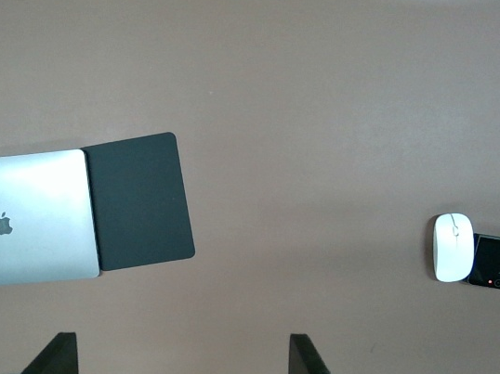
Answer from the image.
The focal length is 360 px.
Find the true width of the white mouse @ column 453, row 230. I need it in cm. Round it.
6 centimeters.
